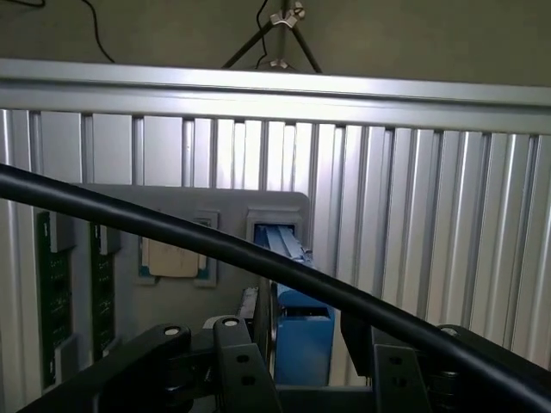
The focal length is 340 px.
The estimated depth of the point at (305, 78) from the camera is 26.3 centimeters.
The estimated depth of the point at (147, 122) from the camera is 26.2 centimeters.
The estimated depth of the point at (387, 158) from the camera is 27.5 centimeters.
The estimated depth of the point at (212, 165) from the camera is 26.8 centimeters.
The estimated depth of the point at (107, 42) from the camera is 104.8 centimeters.
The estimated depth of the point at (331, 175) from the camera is 27.2 centimeters.
